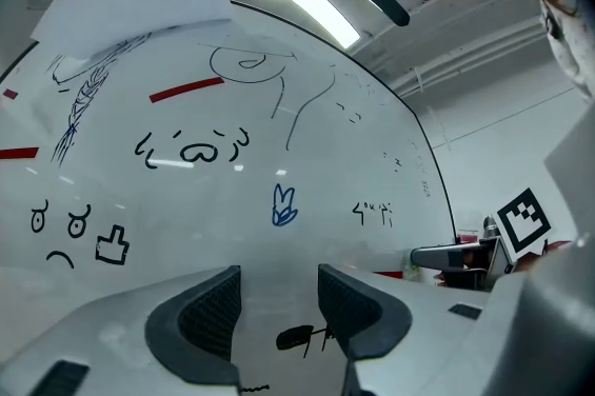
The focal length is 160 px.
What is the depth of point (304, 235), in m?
0.135
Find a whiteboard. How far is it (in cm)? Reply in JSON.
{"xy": [182, 151], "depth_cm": 11.4}
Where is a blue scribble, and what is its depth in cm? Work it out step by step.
Location: (284, 215)
Edges: (284, 225), (286, 189)
Span in the image = √((286 - 284)² + (225 - 189)²) = 36 px
Actual span ≈ 3.2 cm
Distance from the camera = focal length × actual span / span in the image = 160 × 3.2 / 36 = 14.2 cm
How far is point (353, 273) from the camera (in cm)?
9.1
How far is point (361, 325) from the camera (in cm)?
6.2
